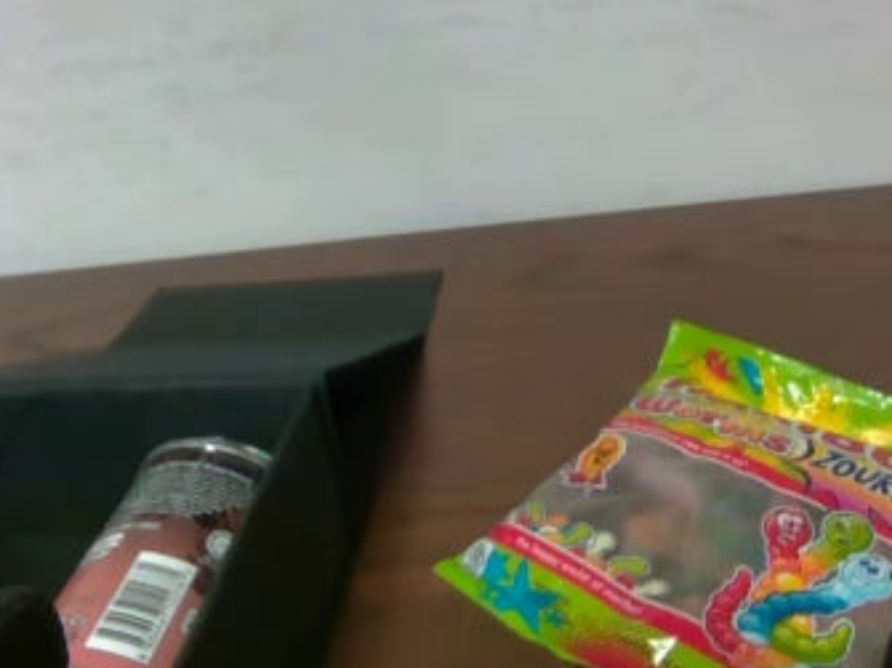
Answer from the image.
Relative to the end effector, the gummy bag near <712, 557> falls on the right.
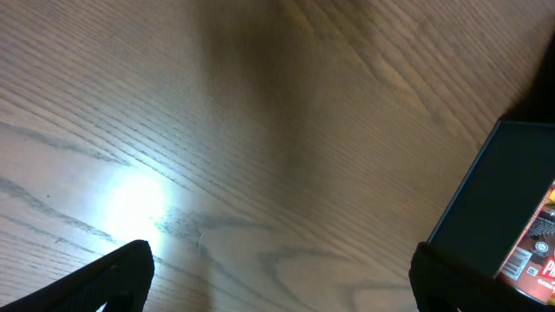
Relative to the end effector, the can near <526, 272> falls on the right.
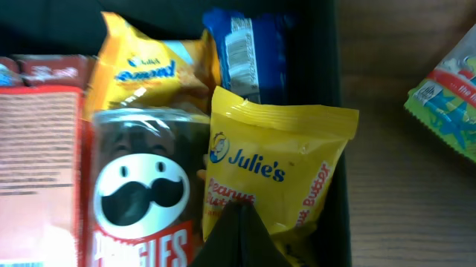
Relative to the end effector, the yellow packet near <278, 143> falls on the right.
